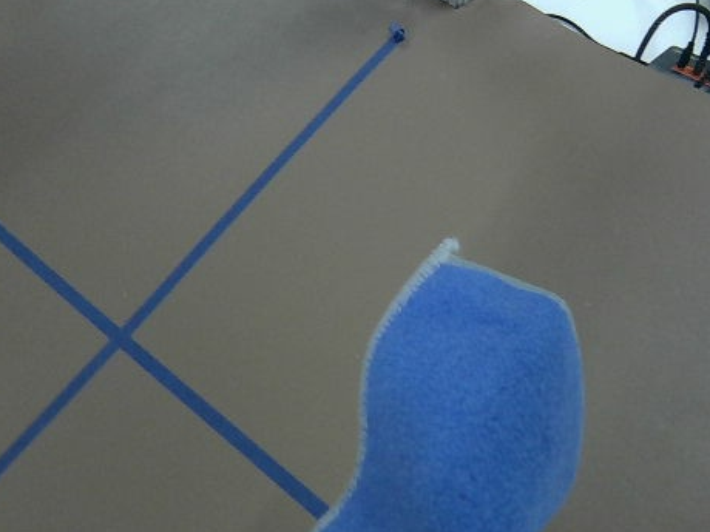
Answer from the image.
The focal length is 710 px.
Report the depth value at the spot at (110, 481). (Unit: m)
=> About 0.467 metres from the camera.
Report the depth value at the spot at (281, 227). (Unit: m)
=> About 0.530 metres from the camera.
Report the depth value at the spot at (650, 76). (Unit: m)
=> About 0.528 metres from the camera.
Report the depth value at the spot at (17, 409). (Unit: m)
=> About 0.503 metres from the camera.
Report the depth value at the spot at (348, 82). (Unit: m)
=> About 0.580 metres from the camera.
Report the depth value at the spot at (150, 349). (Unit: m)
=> About 0.505 metres from the camera.
